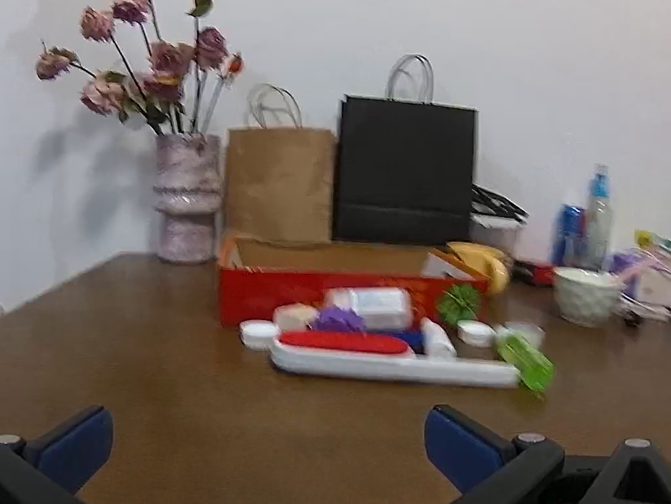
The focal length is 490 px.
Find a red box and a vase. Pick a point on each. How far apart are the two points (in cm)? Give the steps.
Red box: pixel (259, 275), depth ~ 55.5 cm
Vase: pixel (186, 186), depth ~ 86.9 cm
Gap across the image ~ 22.0 cm
Depth gap = 86.9 - 55.5 = 31.4 cm
Total distance = sqrt(gap across the image**2 + depth gap**2) = sqrt(22.0**2 + 31.4**2) = 38.3 cm
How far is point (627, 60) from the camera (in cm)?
81.9
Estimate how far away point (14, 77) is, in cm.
96.0
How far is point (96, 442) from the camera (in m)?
0.123
